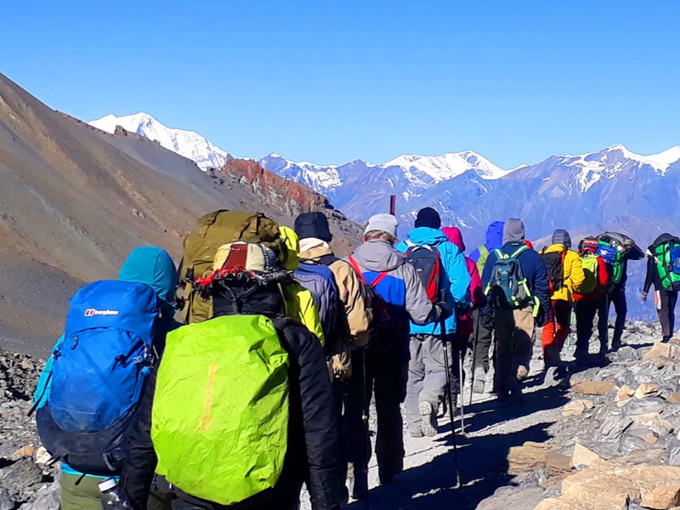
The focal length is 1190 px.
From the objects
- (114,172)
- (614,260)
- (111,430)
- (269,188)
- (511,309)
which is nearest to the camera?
(111,430)

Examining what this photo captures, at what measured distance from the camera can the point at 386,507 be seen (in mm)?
6885

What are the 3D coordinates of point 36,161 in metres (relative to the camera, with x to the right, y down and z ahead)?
(-12.09, -3.75, 49.58)

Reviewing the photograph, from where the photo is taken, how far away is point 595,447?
26.3ft

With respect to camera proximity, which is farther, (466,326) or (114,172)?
(114,172)

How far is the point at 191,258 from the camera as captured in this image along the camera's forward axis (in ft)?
15.5

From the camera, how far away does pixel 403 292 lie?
22.8 feet

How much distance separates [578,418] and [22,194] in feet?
114

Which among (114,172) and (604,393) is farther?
(114,172)

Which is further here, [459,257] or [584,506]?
[459,257]

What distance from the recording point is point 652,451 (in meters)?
7.67

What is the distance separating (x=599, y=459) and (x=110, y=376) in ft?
12.3

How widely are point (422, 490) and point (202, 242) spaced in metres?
3.21

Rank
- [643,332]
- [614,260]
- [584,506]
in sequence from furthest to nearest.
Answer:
1. [643,332]
2. [614,260]
3. [584,506]

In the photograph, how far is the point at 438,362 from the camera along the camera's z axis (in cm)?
798

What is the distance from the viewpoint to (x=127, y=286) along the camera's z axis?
4.22m

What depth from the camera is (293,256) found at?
4925 millimetres

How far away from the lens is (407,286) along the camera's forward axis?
7078 millimetres

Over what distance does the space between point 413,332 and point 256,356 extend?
4397 millimetres

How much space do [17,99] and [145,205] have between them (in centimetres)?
993

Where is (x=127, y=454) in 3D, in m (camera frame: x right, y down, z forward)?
(-0.72, 0.68, 4.19)

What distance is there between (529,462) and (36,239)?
32265 millimetres

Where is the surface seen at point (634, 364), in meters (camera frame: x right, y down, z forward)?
(2.93, 1.09, 11.60)
